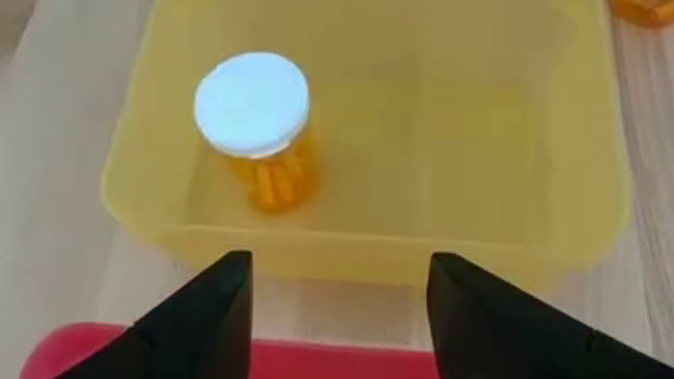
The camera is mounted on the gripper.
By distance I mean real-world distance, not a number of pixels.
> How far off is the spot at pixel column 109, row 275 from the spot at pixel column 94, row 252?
Straight line: 0.016 metres.
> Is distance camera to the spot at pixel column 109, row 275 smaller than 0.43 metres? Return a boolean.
True
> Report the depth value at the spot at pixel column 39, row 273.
Roughly 0.286 metres.
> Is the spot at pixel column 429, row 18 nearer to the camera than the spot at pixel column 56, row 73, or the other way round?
The spot at pixel column 429, row 18, I think.
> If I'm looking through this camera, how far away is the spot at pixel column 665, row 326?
0.258 metres from the camera.
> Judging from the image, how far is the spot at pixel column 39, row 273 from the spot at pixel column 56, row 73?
Around 0.123 metres.
